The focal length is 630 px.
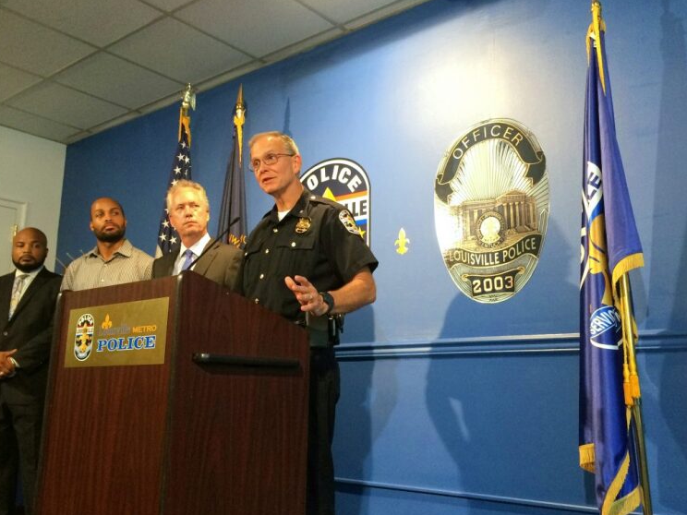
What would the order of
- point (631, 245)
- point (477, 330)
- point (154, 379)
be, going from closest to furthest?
point (154, 379) < point (631, 245) < point (477, 330)

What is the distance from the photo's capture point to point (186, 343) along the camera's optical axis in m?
1.32

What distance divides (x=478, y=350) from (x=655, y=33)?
4.45 ft

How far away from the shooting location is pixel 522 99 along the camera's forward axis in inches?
101

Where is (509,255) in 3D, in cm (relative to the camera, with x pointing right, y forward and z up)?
(66, 251, 1)

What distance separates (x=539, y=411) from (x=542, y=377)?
0.40 feet

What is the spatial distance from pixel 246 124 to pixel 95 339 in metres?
2.40

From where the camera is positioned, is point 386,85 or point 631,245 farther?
point 386,85

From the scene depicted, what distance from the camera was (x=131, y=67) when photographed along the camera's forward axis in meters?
3.72

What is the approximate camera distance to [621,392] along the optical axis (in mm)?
1914

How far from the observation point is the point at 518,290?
247 cm

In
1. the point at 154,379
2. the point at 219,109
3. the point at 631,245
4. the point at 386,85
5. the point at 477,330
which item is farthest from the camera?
the point at 219,109

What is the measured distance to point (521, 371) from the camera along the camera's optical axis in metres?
2.42

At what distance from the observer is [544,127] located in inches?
98.1

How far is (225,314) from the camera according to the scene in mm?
1412

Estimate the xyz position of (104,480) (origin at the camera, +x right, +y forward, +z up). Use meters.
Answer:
(-0.52, 1.39, -0.48)

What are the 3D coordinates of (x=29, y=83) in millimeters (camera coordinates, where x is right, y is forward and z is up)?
(-1963, 3965, 1088)

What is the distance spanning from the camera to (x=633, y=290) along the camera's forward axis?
2.20 m

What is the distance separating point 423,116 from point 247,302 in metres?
1.72

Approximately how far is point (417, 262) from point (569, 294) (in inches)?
27.6

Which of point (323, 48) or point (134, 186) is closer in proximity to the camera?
point (323, 48)

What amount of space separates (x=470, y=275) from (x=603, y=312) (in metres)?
0.72

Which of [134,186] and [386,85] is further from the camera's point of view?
[134,186]
